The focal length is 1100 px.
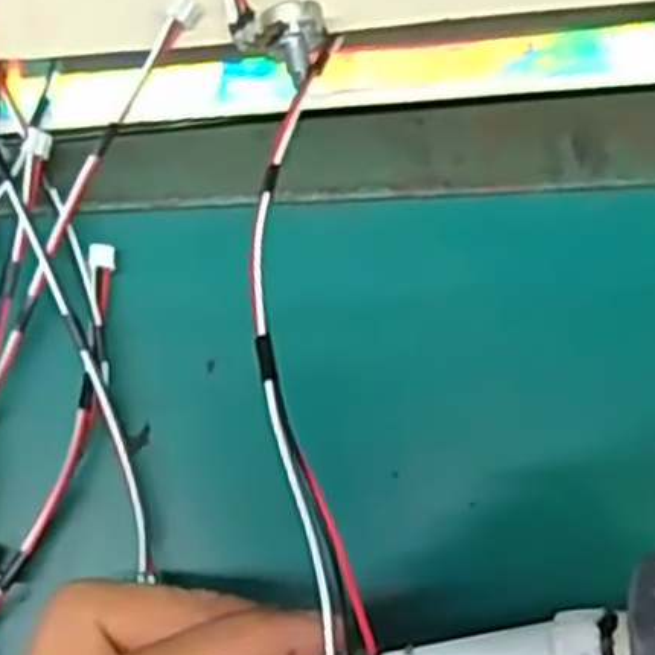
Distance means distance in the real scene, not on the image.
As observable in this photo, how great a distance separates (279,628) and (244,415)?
0.103 m

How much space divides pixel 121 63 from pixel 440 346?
4.60 inches

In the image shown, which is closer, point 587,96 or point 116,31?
point 116,31

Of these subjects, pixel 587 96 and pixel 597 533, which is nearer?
pixel 597 533

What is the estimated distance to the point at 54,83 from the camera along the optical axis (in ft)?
0.975

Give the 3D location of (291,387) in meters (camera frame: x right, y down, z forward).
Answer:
(-0.010, 0.016, 0.301)

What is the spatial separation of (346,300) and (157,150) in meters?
0.069

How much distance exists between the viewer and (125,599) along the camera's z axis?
0.721 ft

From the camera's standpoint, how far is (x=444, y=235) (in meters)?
0.314

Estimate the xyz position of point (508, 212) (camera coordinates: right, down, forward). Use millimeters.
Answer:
(50, -32, 317)

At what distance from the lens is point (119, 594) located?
22.0 cm

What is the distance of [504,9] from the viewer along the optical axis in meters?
0.299

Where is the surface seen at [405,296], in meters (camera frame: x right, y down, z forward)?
(0.021, -0.009, 0.309)

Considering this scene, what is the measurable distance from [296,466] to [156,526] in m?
0.097

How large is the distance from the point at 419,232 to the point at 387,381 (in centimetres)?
4.3

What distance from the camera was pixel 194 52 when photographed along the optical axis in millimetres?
291

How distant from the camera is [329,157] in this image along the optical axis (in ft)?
1.030

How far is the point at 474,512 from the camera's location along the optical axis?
29.6 cm

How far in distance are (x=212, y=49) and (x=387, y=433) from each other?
11.3cm

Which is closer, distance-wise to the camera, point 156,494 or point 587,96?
point 156,494

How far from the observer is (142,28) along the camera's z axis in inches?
11.47
